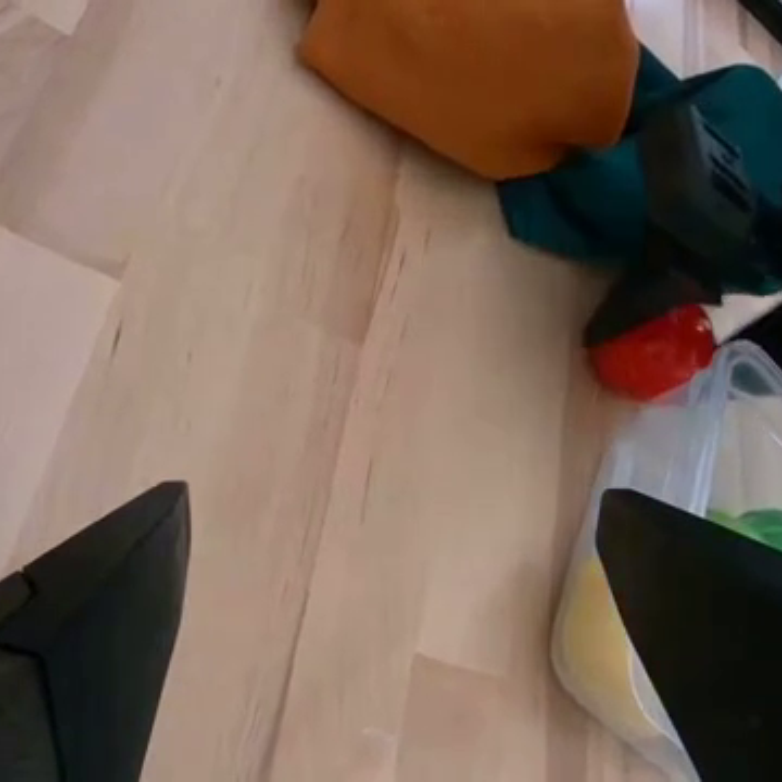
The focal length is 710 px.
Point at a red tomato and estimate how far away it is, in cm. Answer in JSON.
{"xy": [650, 359], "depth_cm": 32.6}
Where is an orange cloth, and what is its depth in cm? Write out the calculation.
Location: (496, 77)
Opposite edges: (337, 89), (631, 89)
Size in the image = 631 - 337 = 294 px
Actual size ≈ 12.2 cm
Depth = focal length * actual size / size in the image = 710 * 12.2 / 294 = 29.5 cm
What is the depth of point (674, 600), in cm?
9.0
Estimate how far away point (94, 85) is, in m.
0.248
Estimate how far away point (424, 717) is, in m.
0.248
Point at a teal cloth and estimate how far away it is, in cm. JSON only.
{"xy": [574, 207], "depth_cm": 34.6}
